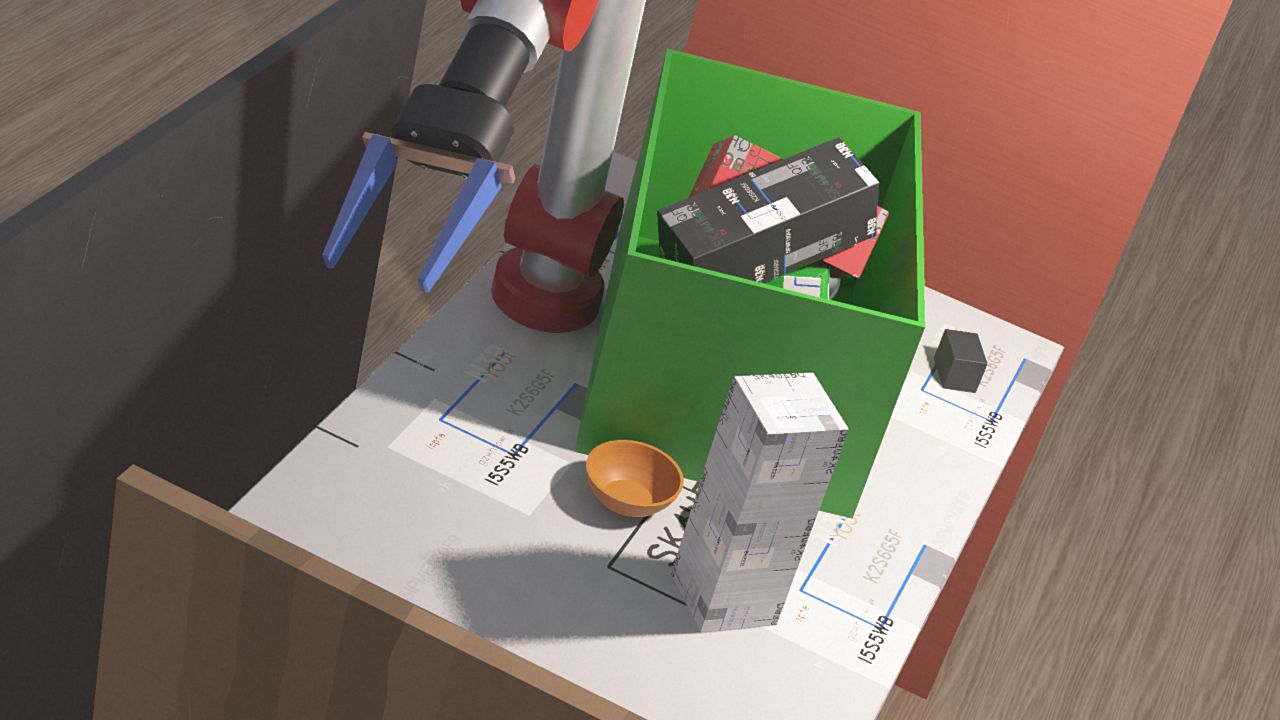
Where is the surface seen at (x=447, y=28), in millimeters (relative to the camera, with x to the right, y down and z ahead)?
(-370, -637, 4008)

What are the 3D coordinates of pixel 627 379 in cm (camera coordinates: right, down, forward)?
(-1.1, 1.7, 182.9)

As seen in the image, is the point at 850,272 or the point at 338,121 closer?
the point at 850,272

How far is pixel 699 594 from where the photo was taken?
1.728 metres

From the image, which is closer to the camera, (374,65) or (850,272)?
(850,272)

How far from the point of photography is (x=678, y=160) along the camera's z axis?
212.7 centimetres

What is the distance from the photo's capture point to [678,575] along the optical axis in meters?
1.765

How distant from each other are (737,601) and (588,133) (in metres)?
0.457

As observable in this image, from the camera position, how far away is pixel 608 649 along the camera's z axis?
1691 millimetres

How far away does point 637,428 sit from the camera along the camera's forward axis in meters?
1.859

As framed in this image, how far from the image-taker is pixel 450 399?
1.902 meters

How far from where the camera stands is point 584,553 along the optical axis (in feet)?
5.828

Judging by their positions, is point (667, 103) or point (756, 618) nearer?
point (756, 618)

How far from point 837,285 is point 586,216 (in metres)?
0.261

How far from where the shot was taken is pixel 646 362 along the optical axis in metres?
1.817

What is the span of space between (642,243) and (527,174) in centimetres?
23.4

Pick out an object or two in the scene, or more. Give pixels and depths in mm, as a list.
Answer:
- box (757,500): 1649 mm
- block (960,361): 2072 mm

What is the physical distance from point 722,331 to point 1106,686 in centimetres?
136.5
